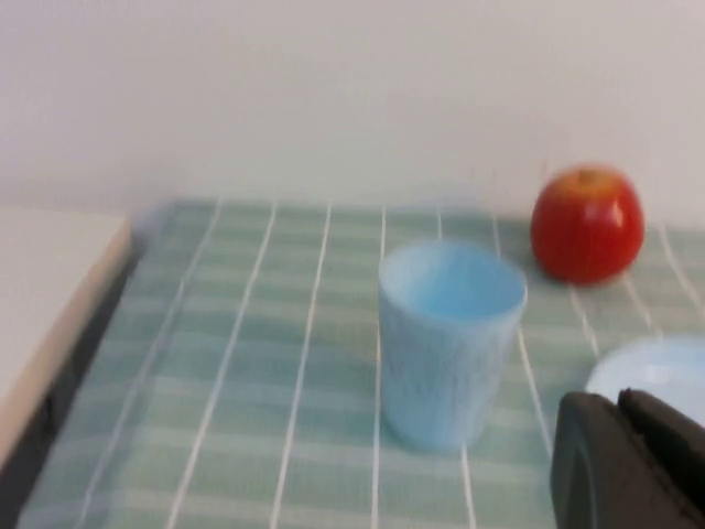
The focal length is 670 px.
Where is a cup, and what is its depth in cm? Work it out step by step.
Pixel: (452, 298)
Opposite edges: (451, 240), (457, 447)
Span in the image = sqrt((457 - 451)^2 + (447 - 240)^2) = 207 px
Physical span: about 11.7 cm
Depth = focal length * physical span / span in the image = 670 * 11.7 / 207 = 37.9 cm
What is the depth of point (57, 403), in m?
0.457
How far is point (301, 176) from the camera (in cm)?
60.6
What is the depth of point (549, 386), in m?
0.424
